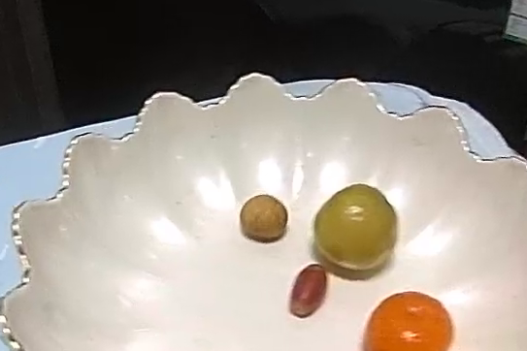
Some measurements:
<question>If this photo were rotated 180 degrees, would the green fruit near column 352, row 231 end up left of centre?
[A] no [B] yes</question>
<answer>[B]</answer>
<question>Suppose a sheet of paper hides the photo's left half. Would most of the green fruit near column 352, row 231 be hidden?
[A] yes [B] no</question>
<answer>[B]</answer>
